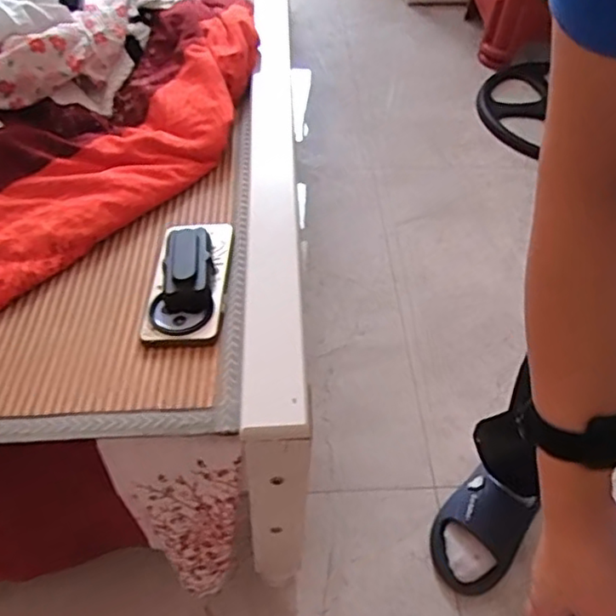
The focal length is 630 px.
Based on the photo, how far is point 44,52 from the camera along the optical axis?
77.7 centimetres

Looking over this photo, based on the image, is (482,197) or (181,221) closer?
(181,221)

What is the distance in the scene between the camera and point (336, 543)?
90.8cm

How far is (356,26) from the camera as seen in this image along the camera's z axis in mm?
1926

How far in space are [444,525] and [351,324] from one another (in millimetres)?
412

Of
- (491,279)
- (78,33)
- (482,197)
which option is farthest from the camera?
(482,197)

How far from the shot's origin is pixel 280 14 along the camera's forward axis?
3.432 ft

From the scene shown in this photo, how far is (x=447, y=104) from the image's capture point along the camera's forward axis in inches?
66.83

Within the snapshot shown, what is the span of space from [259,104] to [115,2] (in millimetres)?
249

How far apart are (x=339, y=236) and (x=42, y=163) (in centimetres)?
69.9

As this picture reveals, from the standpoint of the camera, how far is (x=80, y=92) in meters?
0.819

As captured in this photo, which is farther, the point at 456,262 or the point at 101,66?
the point at 456,262

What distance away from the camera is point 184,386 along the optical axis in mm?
581

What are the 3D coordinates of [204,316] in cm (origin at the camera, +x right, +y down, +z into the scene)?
(-10.3, 0.9, 62.6)

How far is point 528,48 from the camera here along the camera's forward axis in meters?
1.736

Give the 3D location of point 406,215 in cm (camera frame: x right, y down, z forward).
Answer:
(21.7, -20.4, 138.4)

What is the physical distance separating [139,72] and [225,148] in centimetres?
18.8

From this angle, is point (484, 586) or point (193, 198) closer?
point (193, 198)

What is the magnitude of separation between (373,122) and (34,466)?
4.330ft

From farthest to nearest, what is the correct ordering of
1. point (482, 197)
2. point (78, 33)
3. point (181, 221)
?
point (482, 197)
point (78, 33)
point (181, 221)

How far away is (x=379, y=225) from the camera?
54.57 inches

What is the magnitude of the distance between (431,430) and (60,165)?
2.273 feet

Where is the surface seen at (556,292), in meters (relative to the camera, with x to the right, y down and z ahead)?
(0.123, -0.008, 0.310)
